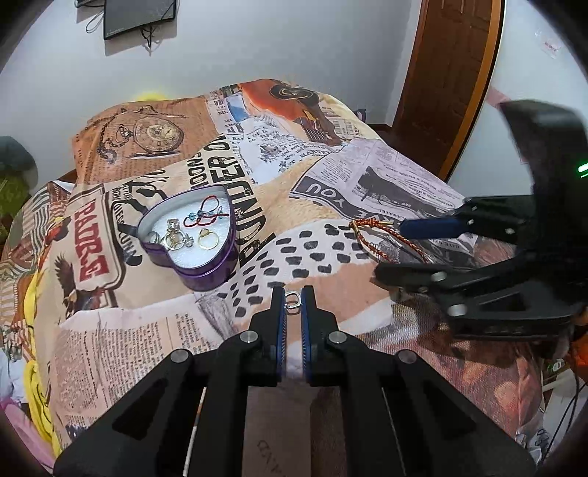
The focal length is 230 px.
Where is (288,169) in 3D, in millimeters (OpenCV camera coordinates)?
(-8, -82, 270)

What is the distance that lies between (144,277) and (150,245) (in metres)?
0.038

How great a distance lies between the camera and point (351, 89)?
1517 millimetres

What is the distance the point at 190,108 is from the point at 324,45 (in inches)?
47.96

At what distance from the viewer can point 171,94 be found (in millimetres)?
963

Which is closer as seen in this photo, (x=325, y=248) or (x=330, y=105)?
(x=325, y=248)

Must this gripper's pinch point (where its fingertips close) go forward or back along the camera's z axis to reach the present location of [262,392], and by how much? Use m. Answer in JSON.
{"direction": "back", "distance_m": 0.031}

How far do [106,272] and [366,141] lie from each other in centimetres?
45.0

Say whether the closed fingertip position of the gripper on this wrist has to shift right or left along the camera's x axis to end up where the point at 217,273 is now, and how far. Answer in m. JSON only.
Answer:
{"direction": "left", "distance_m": 0.063}

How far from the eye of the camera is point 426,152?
5.471 feet

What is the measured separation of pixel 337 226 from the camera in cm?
19.0

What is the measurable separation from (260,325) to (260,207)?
171 mm

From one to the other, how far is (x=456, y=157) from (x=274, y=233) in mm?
1263

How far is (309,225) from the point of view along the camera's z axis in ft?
0.614

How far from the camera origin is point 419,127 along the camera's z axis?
1.627 metres

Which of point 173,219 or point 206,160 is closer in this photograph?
point 173,219

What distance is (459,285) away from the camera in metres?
0.094

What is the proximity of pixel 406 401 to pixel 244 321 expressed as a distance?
0.110 m

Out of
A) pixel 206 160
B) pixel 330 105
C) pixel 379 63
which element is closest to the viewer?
pixel 206 160

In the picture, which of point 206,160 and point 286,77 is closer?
point 206,160

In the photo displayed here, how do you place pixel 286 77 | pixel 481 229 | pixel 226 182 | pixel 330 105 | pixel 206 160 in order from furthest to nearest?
pixel 286 77, pixel 330 105, pixel 206 160, pixel 226 182, pixel 481 229

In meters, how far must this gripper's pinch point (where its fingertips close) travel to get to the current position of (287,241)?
0.056

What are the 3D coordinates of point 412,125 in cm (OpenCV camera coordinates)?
(108.2, -102.0, 168.6)

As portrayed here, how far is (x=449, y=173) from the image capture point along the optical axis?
1048 millimetres

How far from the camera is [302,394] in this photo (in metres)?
0.097

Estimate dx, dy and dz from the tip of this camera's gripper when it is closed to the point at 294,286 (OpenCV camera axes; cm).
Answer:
(0.0, -0.2, 1.8)

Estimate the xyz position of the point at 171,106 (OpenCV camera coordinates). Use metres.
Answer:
(-0.364, -0.384, 0.516)
